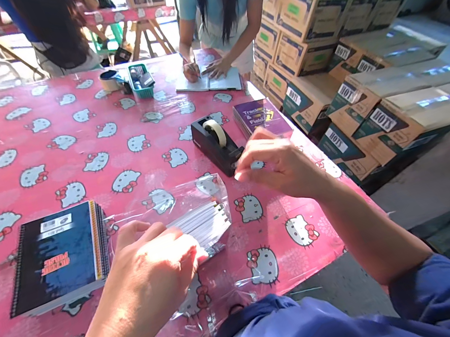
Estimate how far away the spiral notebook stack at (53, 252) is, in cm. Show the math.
Edges: (96, 203), (11, 318)
Actual span: about 33.3 cm
Apparent span = sqrt((96 - 11)^2 + (318 - 203)^2) = 143 px
Focal length: about 200 px
Distance from the camera = focal length * actual span / apparent span = 200 * 33.3 / 143 = 46.6 cm
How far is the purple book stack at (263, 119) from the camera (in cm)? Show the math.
Edges: (233, 107), (292, 133)
Actual span: about 24.9 cm
Apparent span = sqrt((292 - 233)^2 + (133 - 107)^2) = 64 px
Distance from the camera = focal length * actual span / apparent span = 200 * 24.9 / 64 = 77.8 cm
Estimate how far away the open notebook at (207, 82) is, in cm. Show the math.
Edges: (176, 81), (240, 78)
Actual span: about 31.5 cm
Apparent span = sqrt((240 - 176)^2 + (81 - 78)^2) = 64 px
Distance from the camera = focal length * actual span / apparent span = 200 * 31.5 / 64 = 98.4 cm
